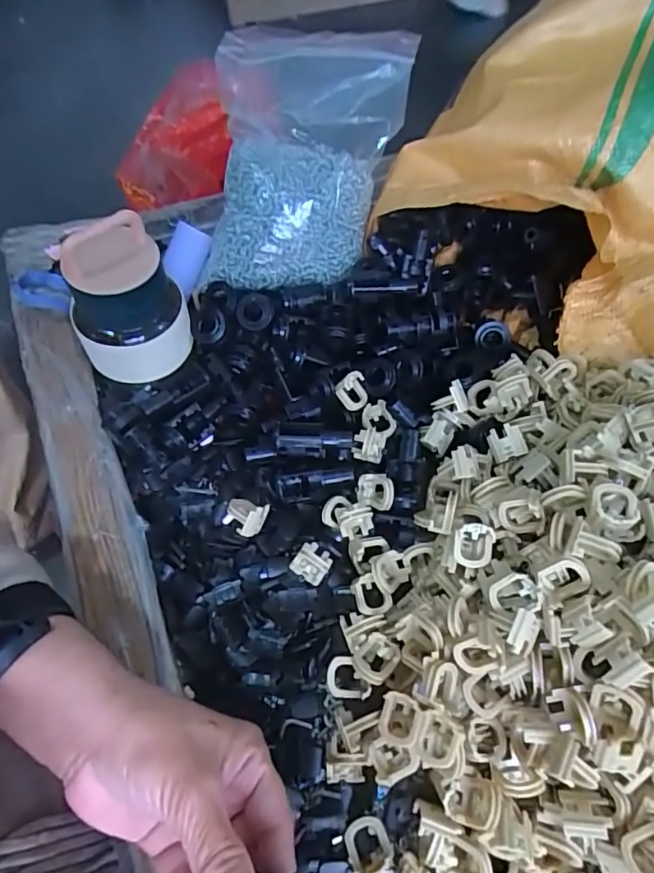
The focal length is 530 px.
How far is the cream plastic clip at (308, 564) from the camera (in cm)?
33.2
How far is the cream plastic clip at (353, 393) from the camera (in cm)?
37.7
